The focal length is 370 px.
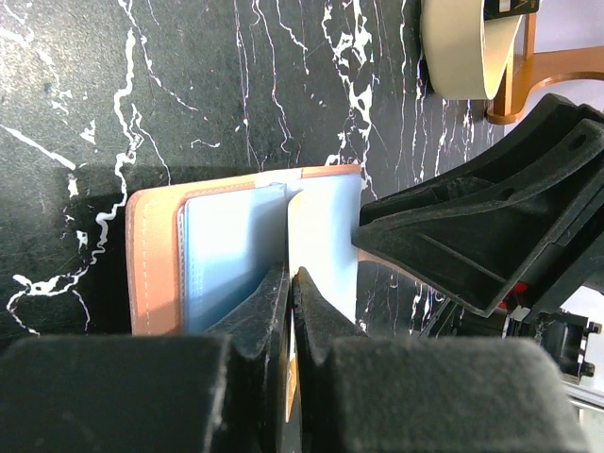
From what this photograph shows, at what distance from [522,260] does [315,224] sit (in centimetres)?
9.9

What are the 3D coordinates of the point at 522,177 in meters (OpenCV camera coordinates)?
(0.101, -0.023, 0.162)

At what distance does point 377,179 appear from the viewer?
25.0cm

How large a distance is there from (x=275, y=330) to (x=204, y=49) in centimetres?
9.8

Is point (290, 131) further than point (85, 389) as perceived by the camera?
Yes

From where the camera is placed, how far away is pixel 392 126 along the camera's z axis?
0.837ft

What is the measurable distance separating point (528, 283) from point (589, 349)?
0.999 feet

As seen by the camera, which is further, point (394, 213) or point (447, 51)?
point (447, 51)

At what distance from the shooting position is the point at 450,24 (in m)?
0.25

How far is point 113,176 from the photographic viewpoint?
10.8cm

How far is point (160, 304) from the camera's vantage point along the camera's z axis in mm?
106

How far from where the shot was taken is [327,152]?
0.646 feet

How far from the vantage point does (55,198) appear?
0.318 feet

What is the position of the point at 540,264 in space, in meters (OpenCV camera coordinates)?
(0.118, 0.017, 0.177)

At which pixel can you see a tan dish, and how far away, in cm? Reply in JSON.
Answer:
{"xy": [467, 48], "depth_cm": 24.9}

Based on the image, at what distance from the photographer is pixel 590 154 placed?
0.465 ft

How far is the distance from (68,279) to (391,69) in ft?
0.73

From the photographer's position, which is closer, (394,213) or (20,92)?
(20,92)
